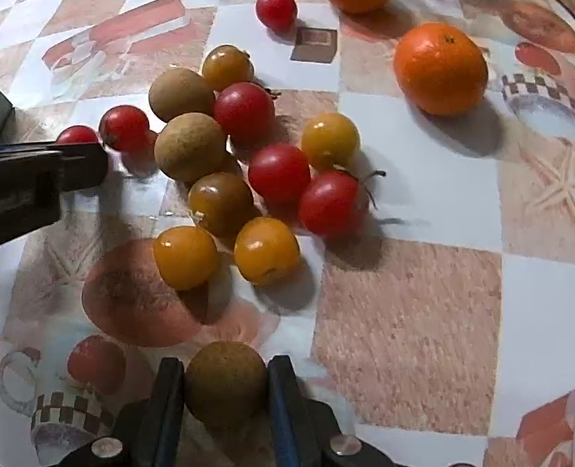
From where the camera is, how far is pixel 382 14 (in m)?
0.18

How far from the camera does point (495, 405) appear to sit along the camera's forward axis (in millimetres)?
114

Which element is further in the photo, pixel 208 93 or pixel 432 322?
pixel 208 93

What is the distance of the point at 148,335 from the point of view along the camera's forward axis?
13.5 centimetres

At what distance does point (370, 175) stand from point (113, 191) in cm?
10.4

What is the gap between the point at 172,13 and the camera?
0.647ft

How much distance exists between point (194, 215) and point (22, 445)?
119mm

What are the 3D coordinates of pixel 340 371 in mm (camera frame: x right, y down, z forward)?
(18, 44, 125)

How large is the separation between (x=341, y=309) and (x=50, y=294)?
115mm

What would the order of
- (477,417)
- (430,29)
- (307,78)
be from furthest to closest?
(307,78), (430,29), (477,417)

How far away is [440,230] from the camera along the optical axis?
0.453 ft

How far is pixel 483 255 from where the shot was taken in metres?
0.13

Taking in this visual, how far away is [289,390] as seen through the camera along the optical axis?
0.10 m

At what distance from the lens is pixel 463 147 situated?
0.15 meters

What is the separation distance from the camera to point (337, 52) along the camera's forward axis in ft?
0.56

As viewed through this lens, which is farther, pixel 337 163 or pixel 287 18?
pixel 287 18

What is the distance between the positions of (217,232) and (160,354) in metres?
0.05

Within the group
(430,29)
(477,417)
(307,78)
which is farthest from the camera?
(307,78)

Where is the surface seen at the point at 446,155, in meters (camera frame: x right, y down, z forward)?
(0.062, -0.031, 0.148)

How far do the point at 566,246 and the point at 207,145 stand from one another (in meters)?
0.14

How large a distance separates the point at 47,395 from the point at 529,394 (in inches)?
7.08

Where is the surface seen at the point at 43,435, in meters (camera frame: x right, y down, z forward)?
(-0.094, 0.079, 0.123)

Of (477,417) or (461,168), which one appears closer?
(477,417)
